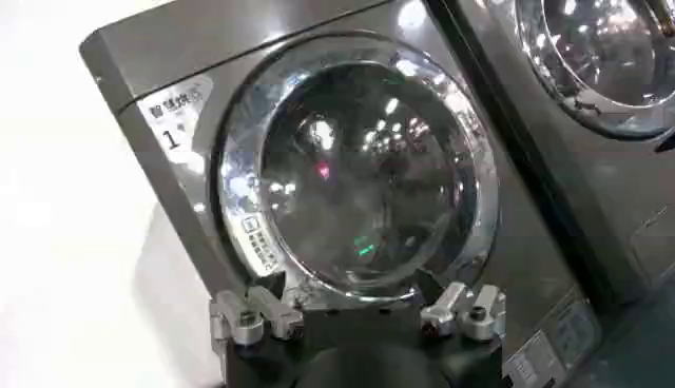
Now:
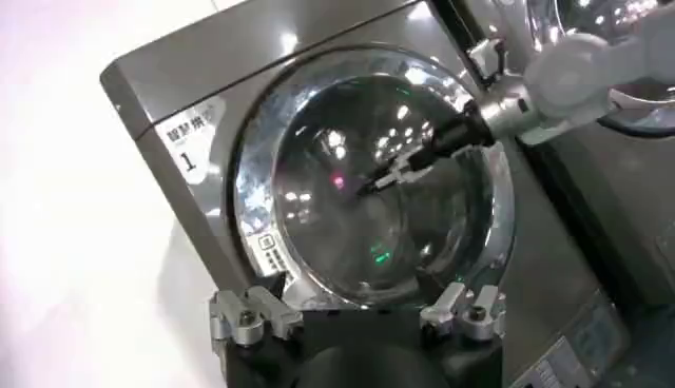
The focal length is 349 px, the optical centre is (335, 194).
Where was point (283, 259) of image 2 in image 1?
[266, 243]
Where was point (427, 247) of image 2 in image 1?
[410, 241]
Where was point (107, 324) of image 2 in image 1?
[76, 314]
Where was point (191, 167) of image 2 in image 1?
[174, 145]
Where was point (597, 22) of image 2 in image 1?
[580, 30]
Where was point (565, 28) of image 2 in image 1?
[552, 33]
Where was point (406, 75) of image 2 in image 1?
[398, 66]
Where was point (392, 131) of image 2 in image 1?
[381, 124]
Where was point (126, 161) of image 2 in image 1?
[103, 146]
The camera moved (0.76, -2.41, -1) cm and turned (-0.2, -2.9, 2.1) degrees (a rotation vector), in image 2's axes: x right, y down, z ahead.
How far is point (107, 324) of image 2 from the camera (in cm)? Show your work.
Match in image 1: (76, 314)
Lens distortion: small
Without the rotation = (76, 314) rotated by (0.2, 2.9, -2.1) degrees = (107, 317)
Disparity in y = 317 - 324 = -7 px, too small to triangulate
Depth by eye: about 110.0 cm
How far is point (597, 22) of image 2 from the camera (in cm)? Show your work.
Match in image 1: (580, 30)
Lens distortion: small
Without the rotation = (580, 30) rotated by (0.2, 2.9, -2.1) degrees = (601, 13)
Disparity in y = 13 - 22 = -9 px, too small to triangulate
Depth by eye: about 92.6 cm
